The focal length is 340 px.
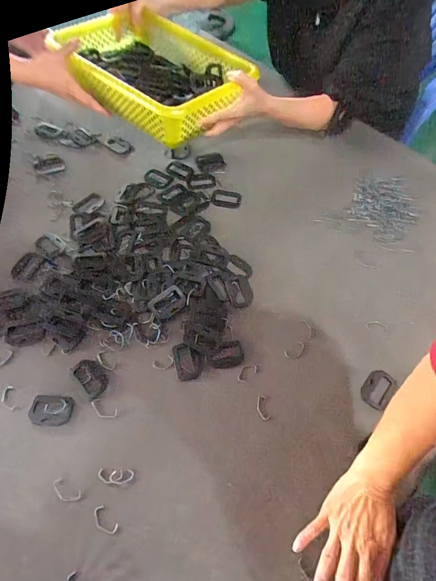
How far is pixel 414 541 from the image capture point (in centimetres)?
37.0

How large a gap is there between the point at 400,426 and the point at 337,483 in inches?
5.02

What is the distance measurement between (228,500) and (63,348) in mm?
335

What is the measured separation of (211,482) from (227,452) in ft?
0.145

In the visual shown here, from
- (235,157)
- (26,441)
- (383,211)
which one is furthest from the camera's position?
(235,157)

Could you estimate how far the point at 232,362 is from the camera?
0.544m

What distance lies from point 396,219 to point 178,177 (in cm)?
46.4

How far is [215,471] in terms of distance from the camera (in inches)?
18.76

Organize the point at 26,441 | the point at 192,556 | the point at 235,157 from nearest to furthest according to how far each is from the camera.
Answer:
the point at 192,556 < the point at 26,441 < the point at 235,157

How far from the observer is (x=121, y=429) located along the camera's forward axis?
1.613 ft

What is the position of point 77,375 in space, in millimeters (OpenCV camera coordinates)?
(-217, 132, 524)

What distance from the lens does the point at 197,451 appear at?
0.487 m

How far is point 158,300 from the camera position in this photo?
578 mm

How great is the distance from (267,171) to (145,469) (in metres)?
0.700

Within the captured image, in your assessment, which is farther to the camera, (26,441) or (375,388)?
(375,388)

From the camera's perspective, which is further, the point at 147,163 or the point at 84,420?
the point at 147,163

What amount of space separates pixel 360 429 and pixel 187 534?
282mm

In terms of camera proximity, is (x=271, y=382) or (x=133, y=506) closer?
(x=133, y=506)

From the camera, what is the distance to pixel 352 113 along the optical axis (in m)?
0.768

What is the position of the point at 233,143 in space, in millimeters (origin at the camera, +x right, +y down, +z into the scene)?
(35, -340, 779)

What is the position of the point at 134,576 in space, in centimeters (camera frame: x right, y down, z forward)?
(-10.3, 35.4, 41.8)

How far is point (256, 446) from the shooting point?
491 millimetres

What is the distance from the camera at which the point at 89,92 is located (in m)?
0.641
